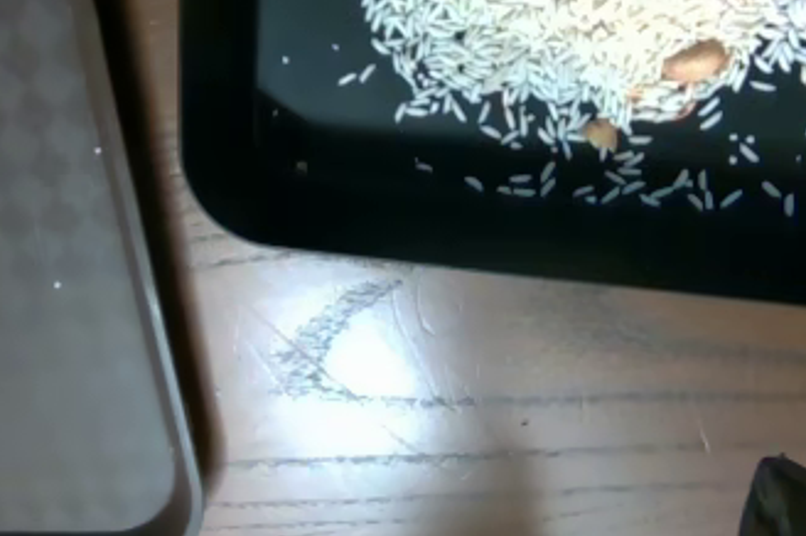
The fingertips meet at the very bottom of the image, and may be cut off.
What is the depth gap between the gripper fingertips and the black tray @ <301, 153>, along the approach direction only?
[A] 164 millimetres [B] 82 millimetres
[A] 164 millimetres
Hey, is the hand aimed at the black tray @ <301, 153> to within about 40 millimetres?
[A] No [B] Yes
[B] Yes
